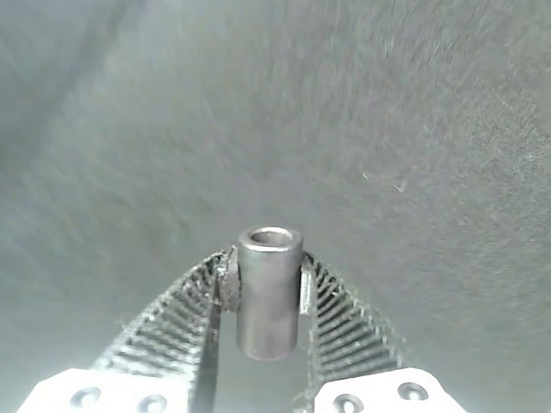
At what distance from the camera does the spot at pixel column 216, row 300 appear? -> ~11.1 cm
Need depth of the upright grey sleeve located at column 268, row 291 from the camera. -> ~12.2 cm
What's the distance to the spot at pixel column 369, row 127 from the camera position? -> ~20.1 cm
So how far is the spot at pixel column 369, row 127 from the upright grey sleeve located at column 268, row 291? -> ~11.4 cm
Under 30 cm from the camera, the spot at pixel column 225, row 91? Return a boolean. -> true
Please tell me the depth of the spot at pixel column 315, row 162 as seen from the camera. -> ~20.3 cm
